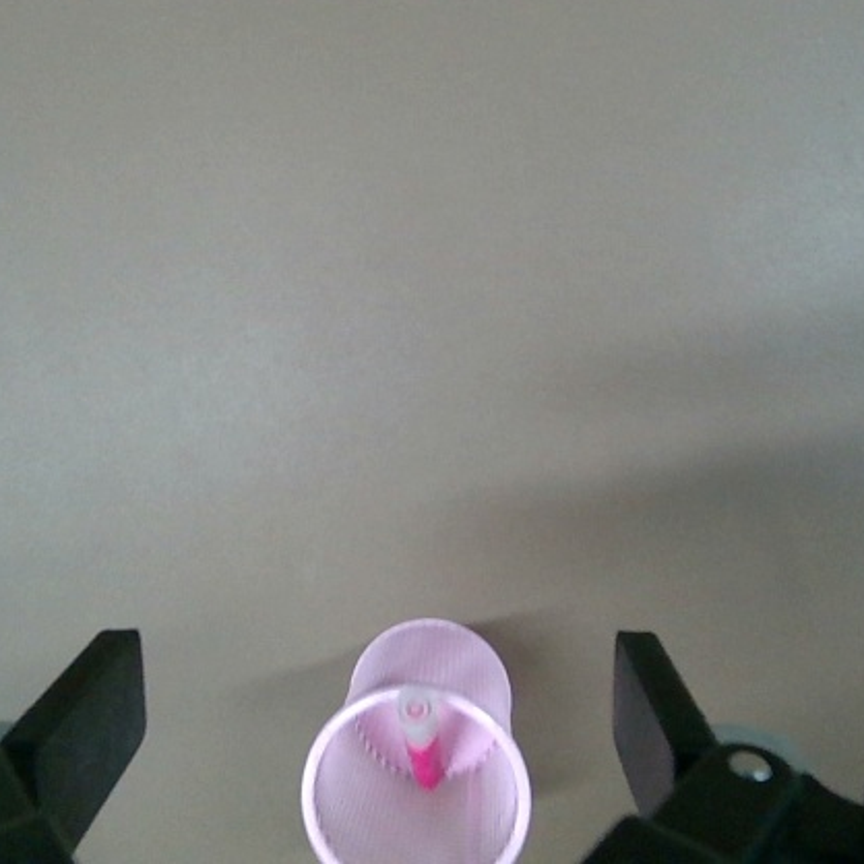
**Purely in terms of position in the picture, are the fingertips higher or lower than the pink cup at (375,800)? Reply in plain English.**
The fingertips are higher in the picture.

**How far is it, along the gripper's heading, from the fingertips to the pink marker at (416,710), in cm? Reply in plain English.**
Depth-wise, along the approach, the pink marker at (416,710) lies in front of the fingers by 14.1 cm.

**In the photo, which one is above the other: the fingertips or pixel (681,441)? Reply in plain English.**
Pixel (681,441) appears above the fingertips in the photo.

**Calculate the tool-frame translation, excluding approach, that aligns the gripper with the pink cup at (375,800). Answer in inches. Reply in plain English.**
The sideways and vertical offset from the gripper's axis to the pink cup at (375,800) is 0.6 in left and 6.2 in down.

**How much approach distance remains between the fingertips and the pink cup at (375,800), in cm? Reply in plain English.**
Projected onto the approach axis, the distance from the fingertips to the pink cup at (375,800) comes to 19.9 cm.

